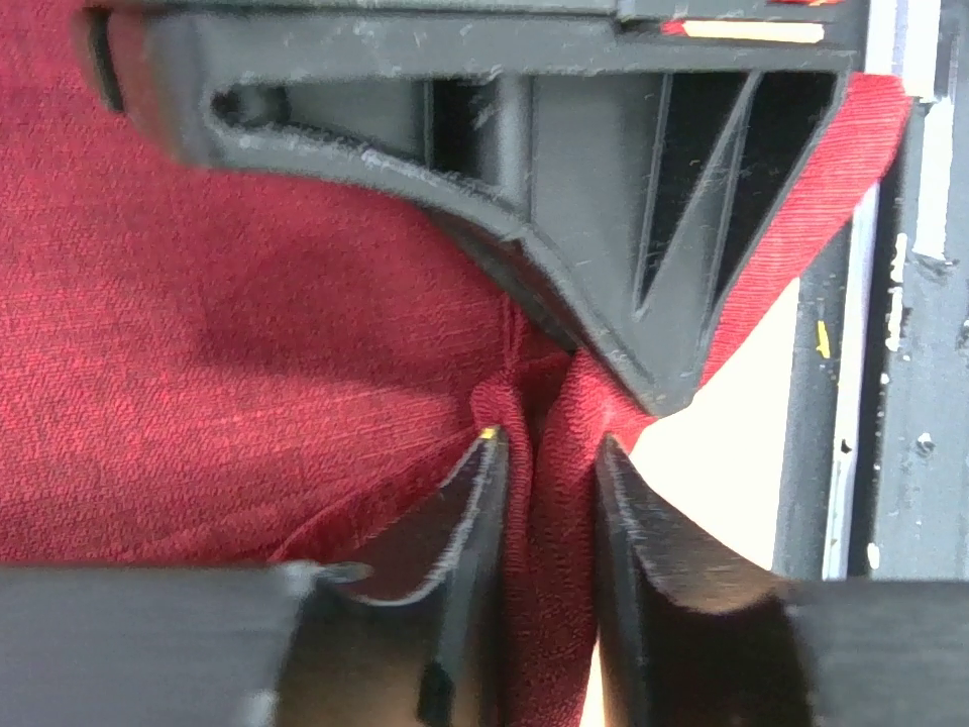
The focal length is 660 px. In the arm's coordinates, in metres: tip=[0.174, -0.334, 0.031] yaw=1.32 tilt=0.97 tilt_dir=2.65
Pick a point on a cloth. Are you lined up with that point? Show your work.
Cloth: pixel (215, 356)
Going straight down, the gripper lands at: (551, 453)
Gap right in the image ~ -0.073 m
Gap up in the image ~ 0.020 m
Image right, in the arm's axes = (cos(yaw), sin(yaw)) = (cos(1.32), sin(1.32)) = (0.248, 0.969)
Image up, in the arm's axes = (-sin(yaw), cos(yaw)) = (-0.969, 0.248)
Move = gap right * image right + gap up * image up = -0.073 * (0.248, 0.969) + 0.020 * (-0.969, 0.248) = (-0.037, -0.066) m
Target = tip + move = (0.174, -0.334) + (-0.037, -0.066) = (0.137, -0.400) m
Distance to move = sqrt((-0.037)**2 + (-0.066)**2) = 0.076 m
Lined up (within 0.02 m)? 0.076 >= 0.02, so no
